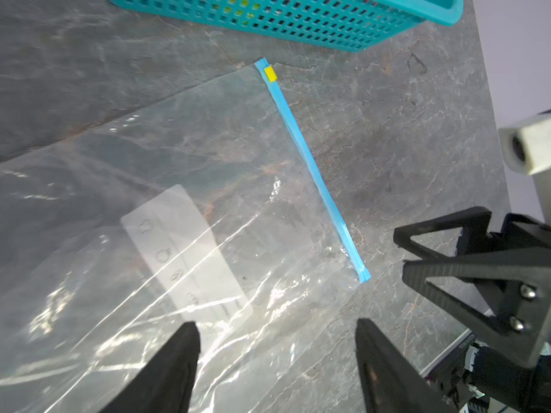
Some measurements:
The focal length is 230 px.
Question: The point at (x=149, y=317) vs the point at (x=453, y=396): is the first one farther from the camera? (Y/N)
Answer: N

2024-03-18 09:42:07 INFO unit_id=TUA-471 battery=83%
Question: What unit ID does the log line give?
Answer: TUA-471

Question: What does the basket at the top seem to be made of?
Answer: It seems to be made of plastic.

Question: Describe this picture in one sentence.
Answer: A clear zip bag with a blue strip and a yellow slider lies on a grey, stone-patterned surface near a teal basket, with black gripper parts in view at the bottom and right.

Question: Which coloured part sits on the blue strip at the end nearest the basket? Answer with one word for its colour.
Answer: Yellow

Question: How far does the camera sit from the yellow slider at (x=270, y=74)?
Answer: The camera is 24.8 cm from the yellow slider at (x=270, y=74).

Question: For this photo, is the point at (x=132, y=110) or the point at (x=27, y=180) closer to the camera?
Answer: The point at (x=27, y=180), I think.

